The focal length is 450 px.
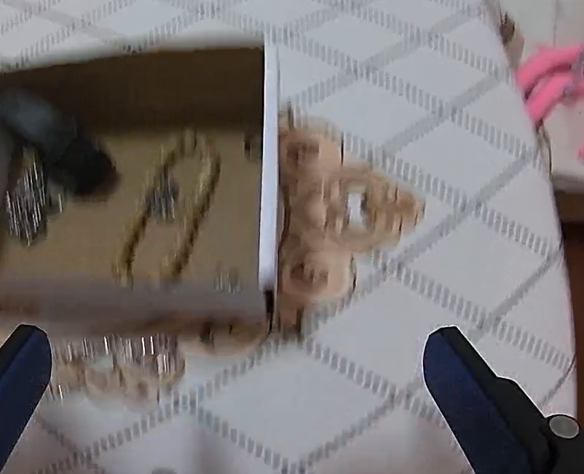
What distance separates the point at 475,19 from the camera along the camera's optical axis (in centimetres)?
30.8

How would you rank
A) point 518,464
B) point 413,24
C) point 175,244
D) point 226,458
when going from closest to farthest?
point 518,464 → point 226,458 → point 175,244 → point 413,24

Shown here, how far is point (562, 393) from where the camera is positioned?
8.26 inches

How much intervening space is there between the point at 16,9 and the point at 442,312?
0.42 meters

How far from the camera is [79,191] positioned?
0.783 feet

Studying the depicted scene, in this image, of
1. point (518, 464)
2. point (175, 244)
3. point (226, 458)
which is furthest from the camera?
point (175, 244)

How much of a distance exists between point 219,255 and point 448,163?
0.479 feet

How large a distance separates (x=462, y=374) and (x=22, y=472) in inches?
8.87

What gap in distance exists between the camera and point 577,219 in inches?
25.14

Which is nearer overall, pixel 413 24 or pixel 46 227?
pixel 46 227

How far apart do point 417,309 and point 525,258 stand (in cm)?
7.6

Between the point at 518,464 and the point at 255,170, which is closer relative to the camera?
the point at 518,464

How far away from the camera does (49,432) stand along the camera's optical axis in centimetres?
19.7

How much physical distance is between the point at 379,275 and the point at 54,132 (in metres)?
0.19

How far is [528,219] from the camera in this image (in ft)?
0.81

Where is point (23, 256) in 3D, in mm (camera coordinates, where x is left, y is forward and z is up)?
(156, 229, -14)

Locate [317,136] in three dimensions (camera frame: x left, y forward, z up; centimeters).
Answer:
(-1.6, 26.3, 6.0)

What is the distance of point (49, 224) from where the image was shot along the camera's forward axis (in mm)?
237

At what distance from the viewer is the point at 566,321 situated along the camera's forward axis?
0.738 ft

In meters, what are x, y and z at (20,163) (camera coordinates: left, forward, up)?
(0.174, 0.249, 0.045)

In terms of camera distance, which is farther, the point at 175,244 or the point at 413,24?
the point at 413,24

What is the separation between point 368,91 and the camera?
277mm

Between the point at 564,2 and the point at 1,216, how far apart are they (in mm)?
904
